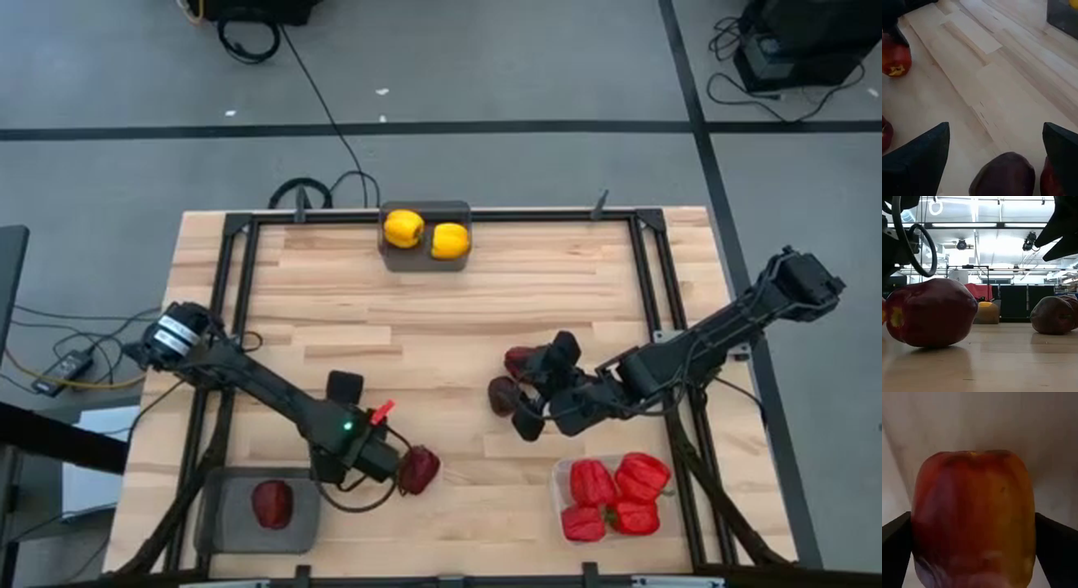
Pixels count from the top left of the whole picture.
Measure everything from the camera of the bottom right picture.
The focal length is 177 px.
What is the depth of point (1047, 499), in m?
0.132
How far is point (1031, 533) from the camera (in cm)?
8.5
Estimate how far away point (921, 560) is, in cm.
8.8
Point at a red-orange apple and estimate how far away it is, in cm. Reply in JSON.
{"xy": [974, 511], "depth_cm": 7.6}
